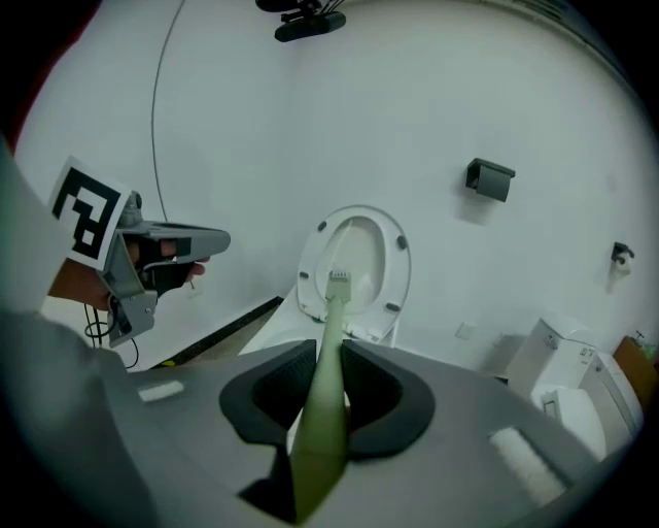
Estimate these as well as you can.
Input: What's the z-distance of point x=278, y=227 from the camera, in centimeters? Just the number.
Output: 104.4
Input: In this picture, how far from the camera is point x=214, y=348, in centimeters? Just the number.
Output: 72.8
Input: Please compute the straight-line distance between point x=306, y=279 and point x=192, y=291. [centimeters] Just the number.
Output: 60.4
